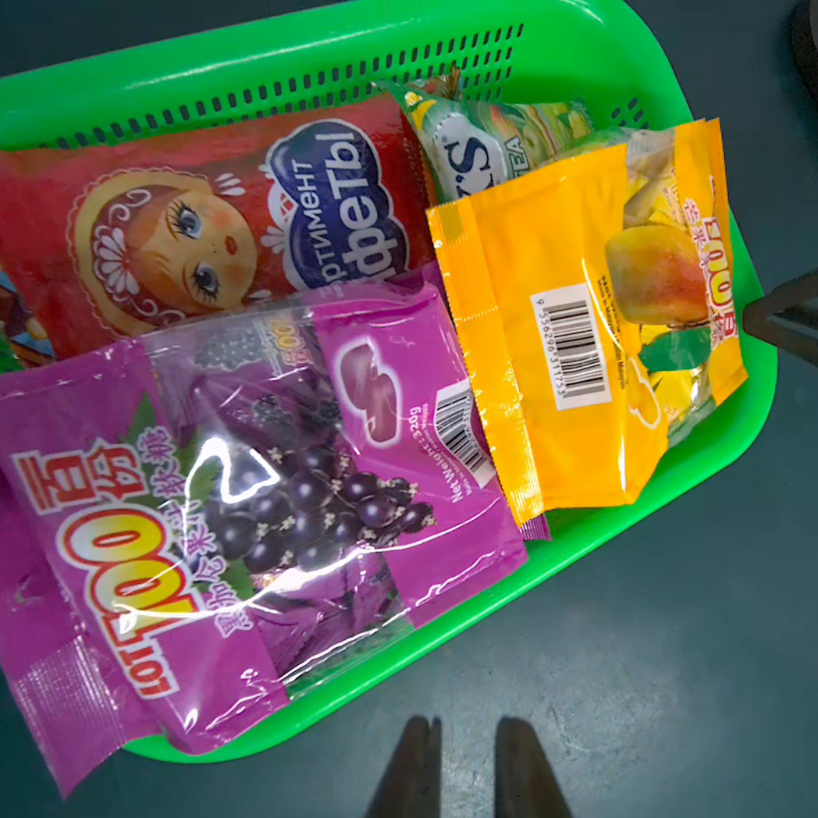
The lateral shift required before the jaws line up with the yellow-orange bag at (572, 342) is 4.1 cm to the right.
Looking down the gripper's axis, the fingertips are behind the green basket at (296, 49) by 22.6 cm.
The left-right offset of the purple grape bag at (248, 519) with respect to the end effector is 7.2 cm to the left.
The along-axis distance from the fingertips to the yellow-orange bag at (572, 342) works out to 14.8 cm.
To reach the red bag at (149, 226), the hand has to go left.
The displacement from the fingertips to the small green-yellow bag at (490, 144) in the end-effector frame is 0.9 cm to the right, 10.0 cm up and 23.0 cm forward.
The remaining forward travel before the fingers are even with the purple grape bag at (248, 519) is 8.1 cm.
In the pointing direction, the distance still to close between the jaws and the red bag at (149, 226) is 15.7 cm.
